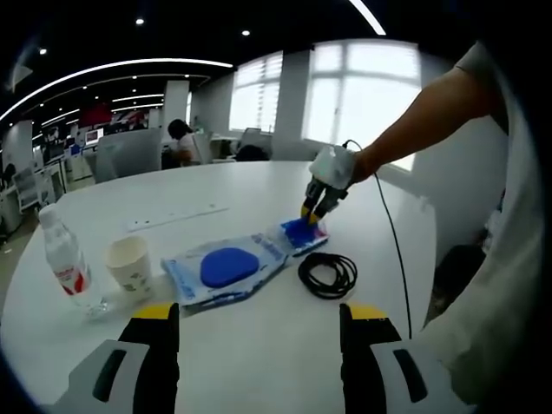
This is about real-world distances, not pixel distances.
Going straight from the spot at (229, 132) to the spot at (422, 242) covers 466 cm.
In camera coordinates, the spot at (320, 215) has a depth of 41 cm.
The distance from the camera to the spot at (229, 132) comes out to 432 cm.
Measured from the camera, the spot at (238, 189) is 67 cm away.
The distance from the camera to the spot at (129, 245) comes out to 21 cm.
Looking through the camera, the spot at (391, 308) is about 25 cm away.
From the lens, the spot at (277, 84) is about 294 cm away.
